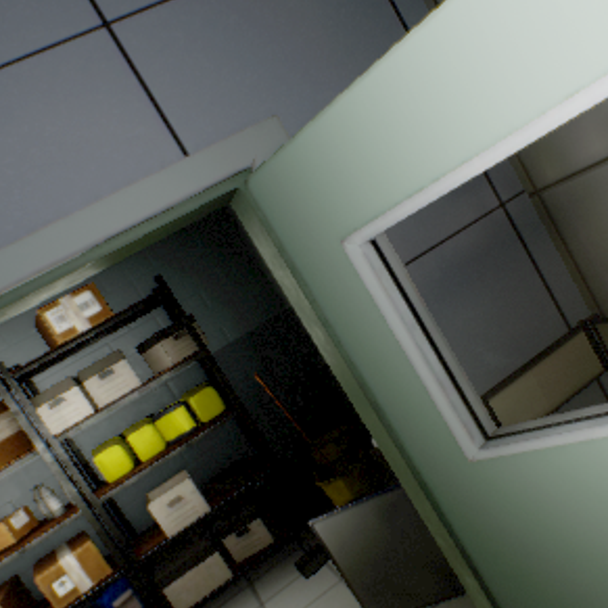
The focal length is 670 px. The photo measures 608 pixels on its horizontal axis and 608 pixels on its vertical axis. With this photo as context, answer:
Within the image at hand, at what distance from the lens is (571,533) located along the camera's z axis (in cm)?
160

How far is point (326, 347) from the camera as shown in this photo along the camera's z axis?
2.08 meters

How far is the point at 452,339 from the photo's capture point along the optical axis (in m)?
2.07

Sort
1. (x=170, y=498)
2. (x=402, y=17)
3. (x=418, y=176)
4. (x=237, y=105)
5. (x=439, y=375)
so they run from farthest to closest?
(x=170, y=498) > (x=402, y=17) > (x=237, y=105) > (x=439, y=375) > (x=418, y=176)

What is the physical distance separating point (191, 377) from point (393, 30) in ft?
12.9

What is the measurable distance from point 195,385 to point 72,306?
1261mm

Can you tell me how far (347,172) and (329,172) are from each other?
6 cm

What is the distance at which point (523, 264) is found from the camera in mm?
2157

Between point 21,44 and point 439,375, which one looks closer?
point 439,375

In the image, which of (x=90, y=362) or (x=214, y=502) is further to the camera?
(x=90, y=362)

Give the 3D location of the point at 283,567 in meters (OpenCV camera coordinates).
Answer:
(-0.13, 1.98, 4.93)

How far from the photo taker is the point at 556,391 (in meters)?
2.07

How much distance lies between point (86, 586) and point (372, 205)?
13.1 feet

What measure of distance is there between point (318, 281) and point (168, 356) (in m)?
3.37

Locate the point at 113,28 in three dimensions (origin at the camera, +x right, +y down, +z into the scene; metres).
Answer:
(-0.50, -0.74, 1.94)

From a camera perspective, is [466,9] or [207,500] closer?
[466,9]

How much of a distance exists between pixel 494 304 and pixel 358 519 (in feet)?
4.80

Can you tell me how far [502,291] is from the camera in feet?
6.98

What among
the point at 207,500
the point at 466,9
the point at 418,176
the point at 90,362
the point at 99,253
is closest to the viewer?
the point at 466,9

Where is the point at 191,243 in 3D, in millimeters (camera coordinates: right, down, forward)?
(-886, -476, 5690)

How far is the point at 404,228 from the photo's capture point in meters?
2.07

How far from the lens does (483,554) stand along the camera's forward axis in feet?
6.10

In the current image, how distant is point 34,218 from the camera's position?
1845mm
